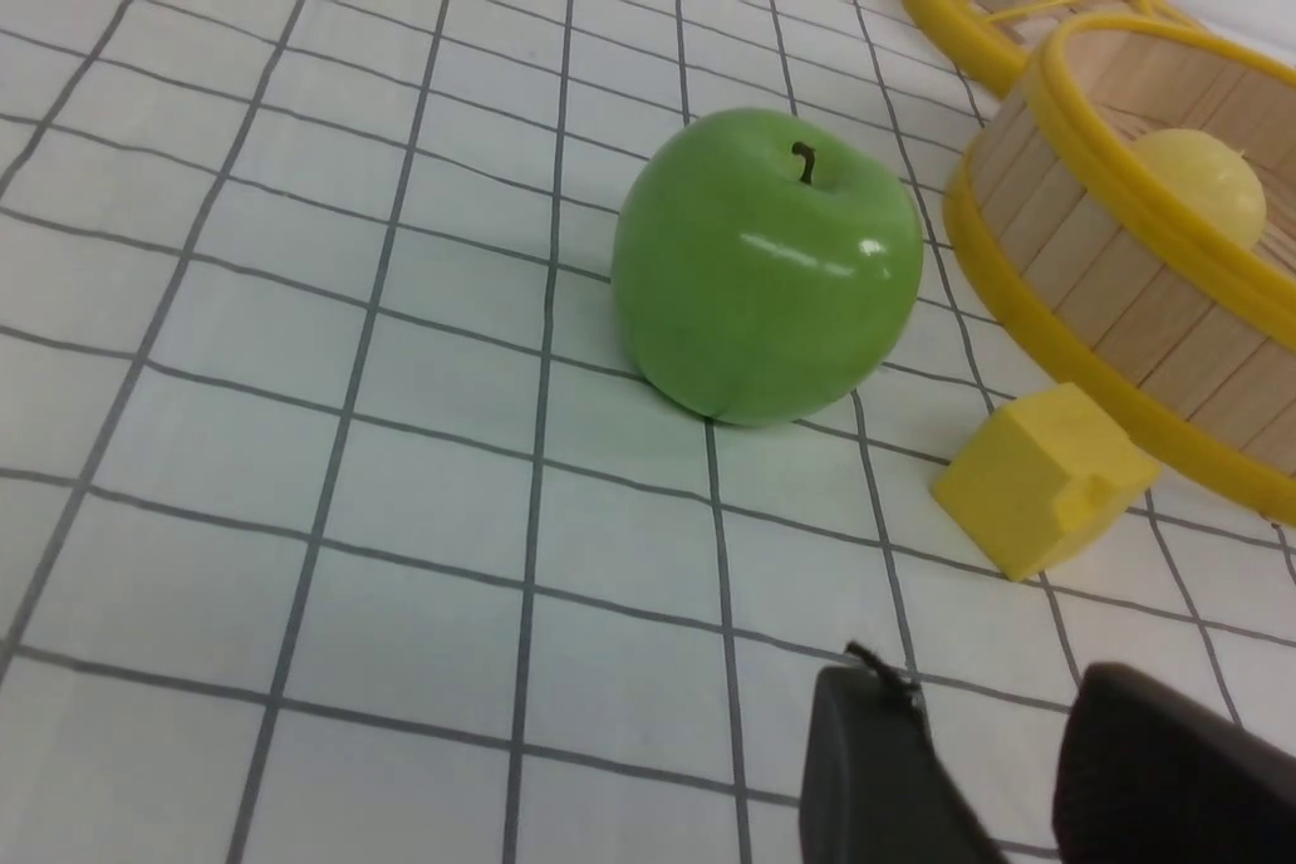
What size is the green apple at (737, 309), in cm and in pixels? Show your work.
Real size ~ 7.7 cm
Opposite edges: (682, 403), (837, 139)
Size in the image = sqrt((837 - 682)**2 + (403 - 139)**2) = 306 px
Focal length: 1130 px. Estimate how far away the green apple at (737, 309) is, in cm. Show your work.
Distance = focal length * real size / size in the image = 1130 * 7.7 / 306 = 28.4 cm
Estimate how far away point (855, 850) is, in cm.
8.0
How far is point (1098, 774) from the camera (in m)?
0.109
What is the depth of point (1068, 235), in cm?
36.8
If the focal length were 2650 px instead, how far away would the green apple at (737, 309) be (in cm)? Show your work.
Distance = focal length * real size / size in the image = 2650 * 7.7 / 306 = 66.7 cm
